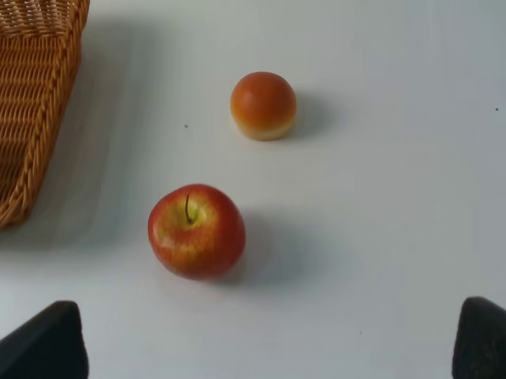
distance from fingertips to the apple ... 26.4cm
